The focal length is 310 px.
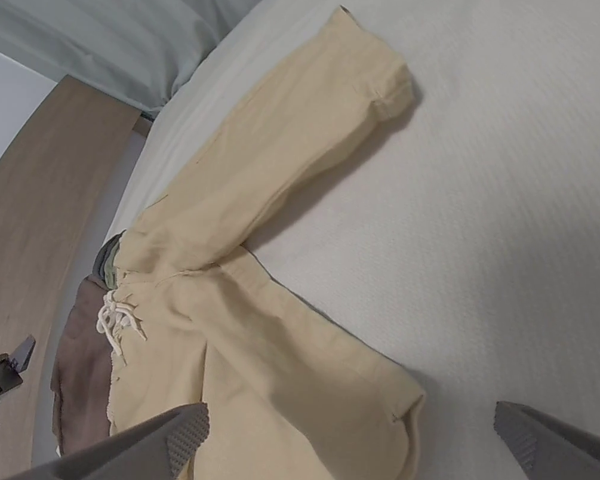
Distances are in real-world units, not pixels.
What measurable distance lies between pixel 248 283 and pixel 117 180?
3.910ft

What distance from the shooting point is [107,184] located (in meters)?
1.108

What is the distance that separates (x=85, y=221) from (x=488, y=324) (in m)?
1.229

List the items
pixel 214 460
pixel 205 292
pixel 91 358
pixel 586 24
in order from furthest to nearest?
pixel 91 358, pixel 205 292, pixel 214 460, pixel 586 24

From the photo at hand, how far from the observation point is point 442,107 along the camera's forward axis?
5.55 inches

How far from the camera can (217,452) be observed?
15.9 cm

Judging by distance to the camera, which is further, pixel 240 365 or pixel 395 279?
pixel 240 365

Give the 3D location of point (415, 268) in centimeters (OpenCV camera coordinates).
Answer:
(4.7, 1.2, 12.1)

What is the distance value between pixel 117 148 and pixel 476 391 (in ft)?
4.684

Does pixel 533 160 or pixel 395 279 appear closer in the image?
pixel 533 160

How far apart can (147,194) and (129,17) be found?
86.4cm

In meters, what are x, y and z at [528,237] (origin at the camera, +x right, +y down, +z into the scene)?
(0.078, -0.002, 0.089)

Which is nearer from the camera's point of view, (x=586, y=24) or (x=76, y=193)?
(x=586, y=24)

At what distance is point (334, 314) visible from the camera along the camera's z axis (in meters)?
0.146

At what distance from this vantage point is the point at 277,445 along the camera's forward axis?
0.435 ft

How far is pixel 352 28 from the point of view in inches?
10.04

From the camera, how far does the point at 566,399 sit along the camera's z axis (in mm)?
62

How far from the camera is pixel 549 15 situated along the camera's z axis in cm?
10.6

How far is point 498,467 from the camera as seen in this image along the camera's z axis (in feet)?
0.222

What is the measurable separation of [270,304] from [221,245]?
0.064 metres

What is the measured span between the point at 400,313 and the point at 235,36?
0.990 metres

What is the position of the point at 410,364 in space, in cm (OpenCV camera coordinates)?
(4.1, 4.7, 10.6)

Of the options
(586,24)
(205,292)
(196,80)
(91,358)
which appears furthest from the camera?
(196,80)
